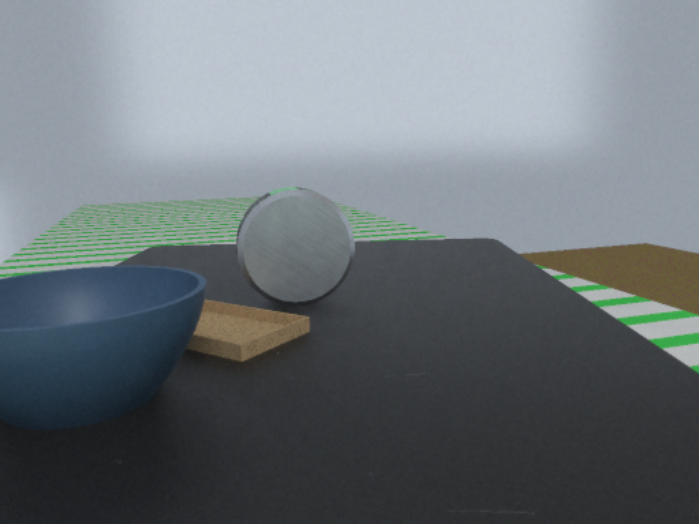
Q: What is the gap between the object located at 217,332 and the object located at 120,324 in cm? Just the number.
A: 2.7
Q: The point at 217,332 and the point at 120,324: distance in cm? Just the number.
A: 14.7
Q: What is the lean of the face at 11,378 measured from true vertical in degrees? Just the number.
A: 25
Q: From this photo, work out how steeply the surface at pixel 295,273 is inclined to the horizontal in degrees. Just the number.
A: 90
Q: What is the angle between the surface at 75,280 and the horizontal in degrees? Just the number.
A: 79
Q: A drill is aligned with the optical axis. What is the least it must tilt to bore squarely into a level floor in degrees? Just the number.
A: 79
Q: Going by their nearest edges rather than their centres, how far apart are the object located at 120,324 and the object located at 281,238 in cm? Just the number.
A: 9.5
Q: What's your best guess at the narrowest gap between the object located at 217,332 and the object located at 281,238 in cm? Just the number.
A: 2.3
